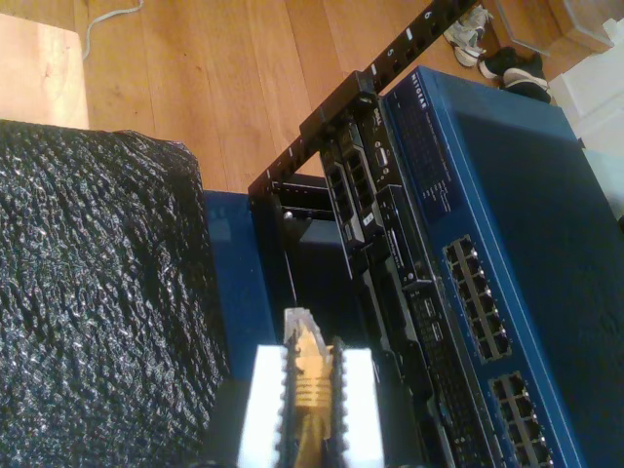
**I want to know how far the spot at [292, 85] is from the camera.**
about 214.8 cm

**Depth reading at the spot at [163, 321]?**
about 49.2 cm

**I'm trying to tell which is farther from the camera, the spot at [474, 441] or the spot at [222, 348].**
the spot at [222, 348]

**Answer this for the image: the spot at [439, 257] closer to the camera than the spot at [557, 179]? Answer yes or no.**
yes

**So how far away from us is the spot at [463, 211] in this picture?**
about 43.4 cm

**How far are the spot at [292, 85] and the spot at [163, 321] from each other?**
about 176.2 cm

